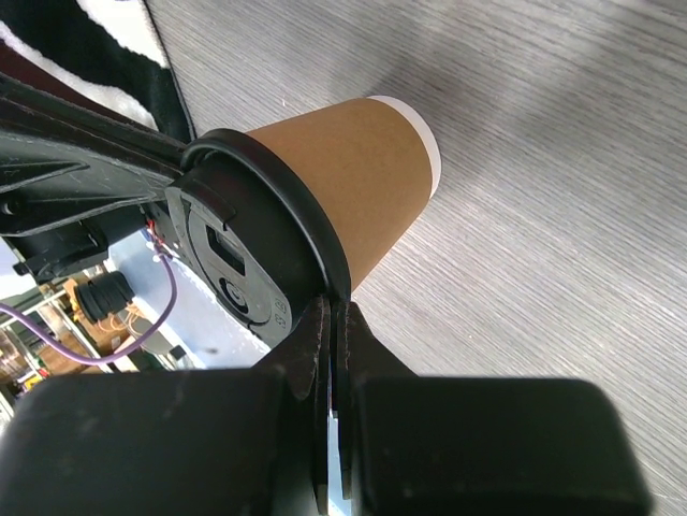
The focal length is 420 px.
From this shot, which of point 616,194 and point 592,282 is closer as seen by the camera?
point 616,194

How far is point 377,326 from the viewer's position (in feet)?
1.032

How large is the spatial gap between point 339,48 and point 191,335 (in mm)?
677

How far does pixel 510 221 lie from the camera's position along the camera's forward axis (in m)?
0.188

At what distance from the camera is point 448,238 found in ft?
0.719

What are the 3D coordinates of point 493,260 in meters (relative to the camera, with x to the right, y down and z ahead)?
(0.073, 0.002, 0.207)

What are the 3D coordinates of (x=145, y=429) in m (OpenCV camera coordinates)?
(-0.015, 0.013, 0.032)

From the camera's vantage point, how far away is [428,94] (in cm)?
18.1

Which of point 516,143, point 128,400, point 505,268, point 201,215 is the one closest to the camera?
point 128,400

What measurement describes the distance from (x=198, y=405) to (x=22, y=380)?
424.8 cm

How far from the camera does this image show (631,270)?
0.534 ft

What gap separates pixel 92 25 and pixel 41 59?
42mm

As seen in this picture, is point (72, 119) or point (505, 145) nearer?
point (72, 119)

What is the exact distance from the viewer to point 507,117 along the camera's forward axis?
16.4cm

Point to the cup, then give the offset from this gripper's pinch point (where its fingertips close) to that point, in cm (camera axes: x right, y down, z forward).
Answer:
(354, 161), offset (0.6, -5.3, 0.4)

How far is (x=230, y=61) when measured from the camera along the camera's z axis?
0.857ft

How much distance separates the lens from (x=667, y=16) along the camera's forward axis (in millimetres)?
118
